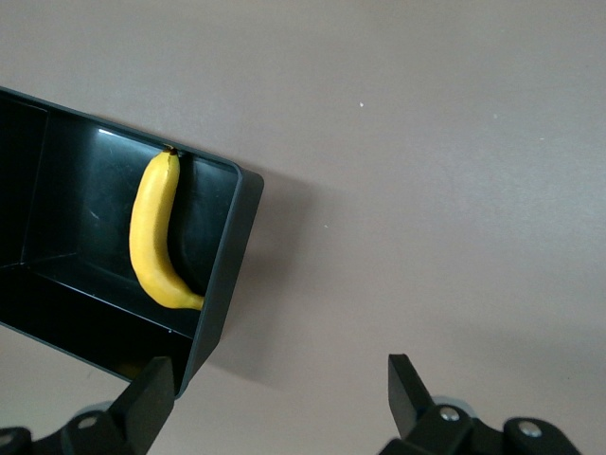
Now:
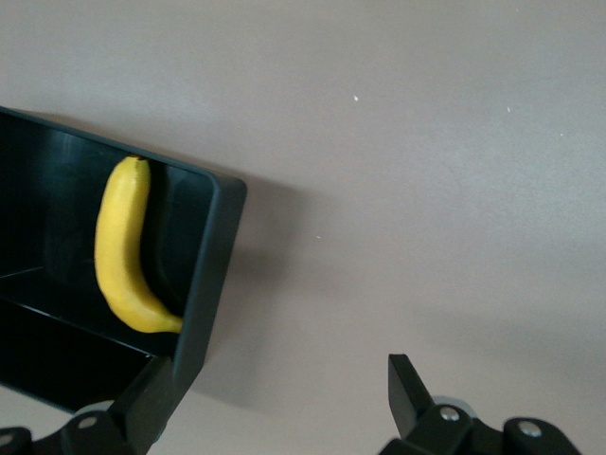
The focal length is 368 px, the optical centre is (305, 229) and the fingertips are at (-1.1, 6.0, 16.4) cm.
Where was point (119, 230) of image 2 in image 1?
[151, 216]
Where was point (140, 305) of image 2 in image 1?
[166, 283]
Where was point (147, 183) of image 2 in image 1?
[176, 175]
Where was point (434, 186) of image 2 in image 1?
[429, 182]
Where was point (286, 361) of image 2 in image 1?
[294, 341]
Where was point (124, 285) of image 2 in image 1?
[153, 264]
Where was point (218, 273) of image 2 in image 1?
[236, 255]
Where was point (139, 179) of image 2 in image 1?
[170, 171]
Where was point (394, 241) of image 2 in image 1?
[393, 231]
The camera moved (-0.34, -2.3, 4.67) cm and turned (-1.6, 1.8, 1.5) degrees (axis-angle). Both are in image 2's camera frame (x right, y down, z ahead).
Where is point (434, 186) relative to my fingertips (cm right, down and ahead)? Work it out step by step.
In image 1: (429, 182)
Lens distortion: small
With the camera's turn undone = (429, 182) rotated by (1.6, -1.8, -1.5) degrees = (415, 169)
Shift in x = 415 - 434 = -19 px
Pixels from centre = 415 - 305 = 110 px
Depth = (focal length * move right - pixels from centre * move ahead) / shift = (368 * (-0.34) - 110 * 4.67) / (-19) = (-125.12 - 513.7) / (-19) = -638.82 / (-19) = 33.6 cm
Right of the camera = (x - centre x) * depth / focal length = (434 - 305) * 33.6 / 368 = 11.8 cm
Down from the camera = (y - centre y) * depth / focal length = (186 - 229) * 33.6 / 368 = -3.9 cm
Offset = (right, down, depth) - fingertips = (11.8, -3.9, 33.6) - (-1.1, 6.0, 16.4) = (12.9, -9.9, 17.2) cm
Between the fingers? no
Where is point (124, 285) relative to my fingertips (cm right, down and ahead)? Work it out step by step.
In image 1: (153, 264)
Lens distortion: small
With the camera's turn undone = (153, 264) rotated by (1.6, -1.8, -1.5) degrees = (141, 258)
Shift in y = 258 - 285 = -27 px
Pixels from centre = 258 - 229 = 29 px
Depth = (focal length * move down - pixels from centre * move ahead) / shift = (368 * (-2.3) - 29 * 4.67) / (-27) = (-846.4 - 135.43) / (-27) = -981.83 / (-27) = 36.4 cm
Right of the camera ≈ -18.0 cm
Down from the camera ≈ 5.7 cm
Offset = (right, down, depth) - fingertips = (-18.0, 5.7, 36.4) - (-1.1, 6.0, 16.4) = (-16.9, -0.3, 20.0) cm
Between the fingers? no
